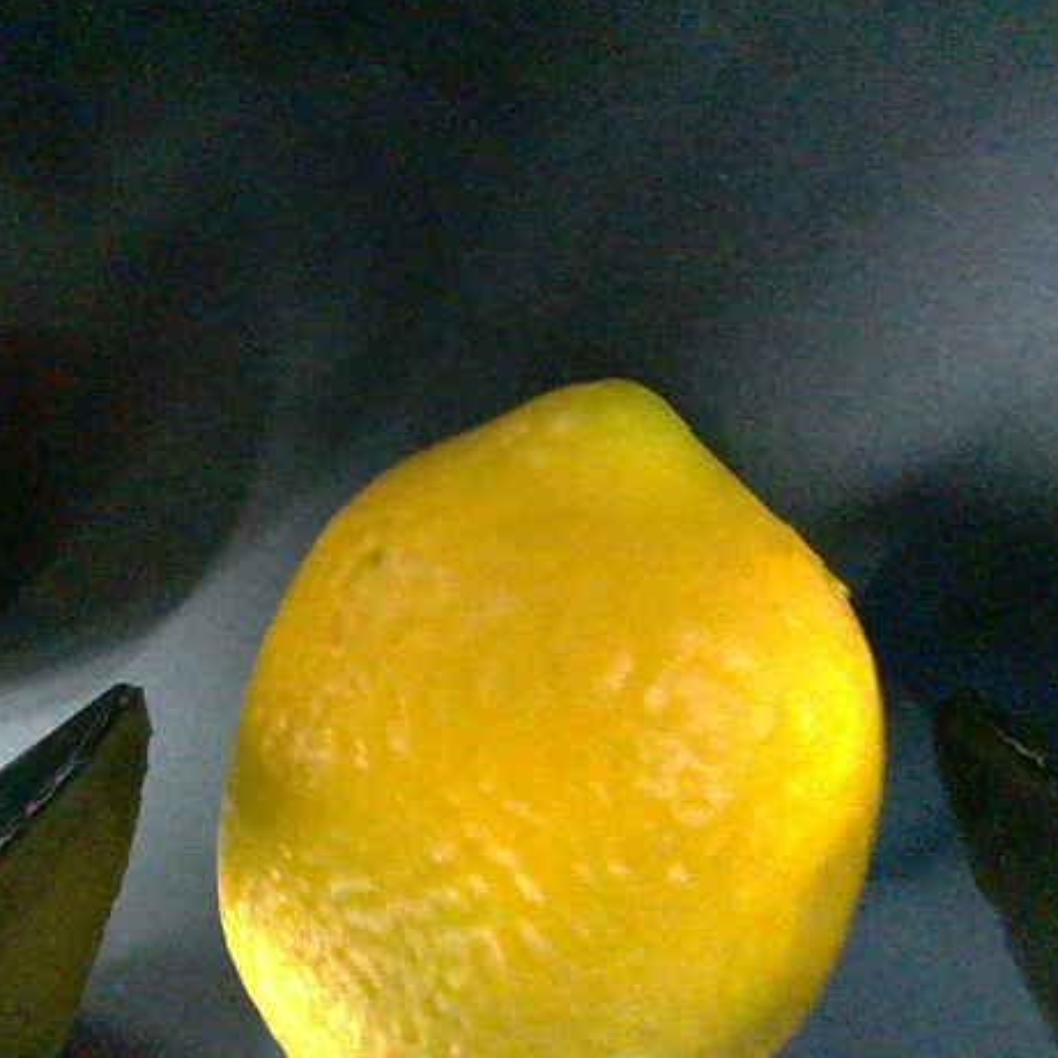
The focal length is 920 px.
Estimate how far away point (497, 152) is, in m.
0.122
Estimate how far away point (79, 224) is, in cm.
14.8
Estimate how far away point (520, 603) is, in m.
0.078
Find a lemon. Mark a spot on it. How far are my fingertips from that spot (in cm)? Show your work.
Where the fingertips would meet: pixel (531, 723), depth ~ 10.0 cm
Lemon: pixel (555, 783), depth ~ 7.4 cm
Forward = object depth - fingertip depth = 7.4 - 10.0 = -2.6 cm
Right of the fingertips ~ 0.0 cm
Down from the fingertips ~ -0.1 cm
Distance = sqrt(forward**2 + right**2 + down**2) = sqrt((-2.6)**2 + 0.0**2 + (-0.1)**2) = 2.6 cm
